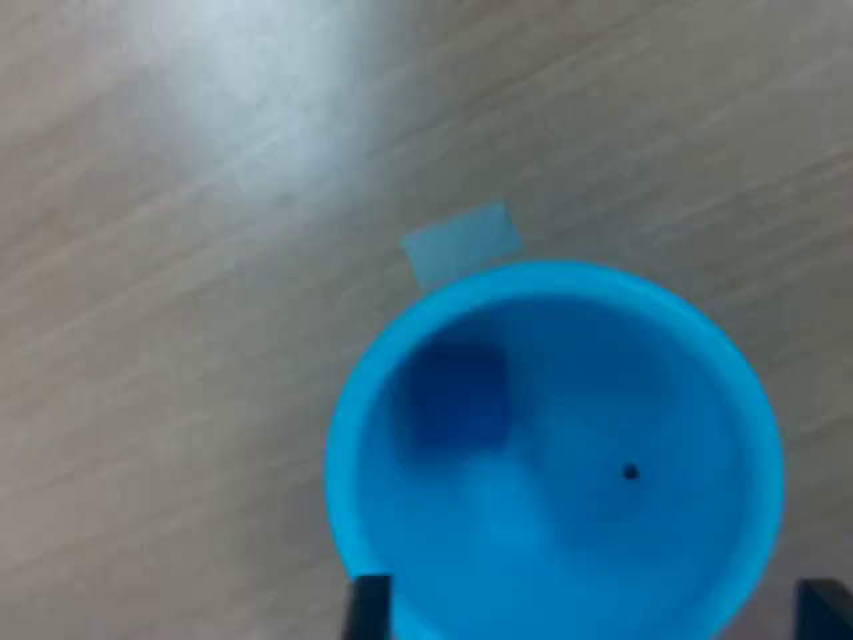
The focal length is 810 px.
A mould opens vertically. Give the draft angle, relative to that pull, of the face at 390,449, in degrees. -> 5 degrees
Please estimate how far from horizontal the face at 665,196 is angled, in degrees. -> 0 degrees
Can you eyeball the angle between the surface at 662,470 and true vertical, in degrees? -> 17 degrees
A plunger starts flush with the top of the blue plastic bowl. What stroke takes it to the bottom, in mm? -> 70 mm
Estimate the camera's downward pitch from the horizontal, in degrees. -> 80 degrees
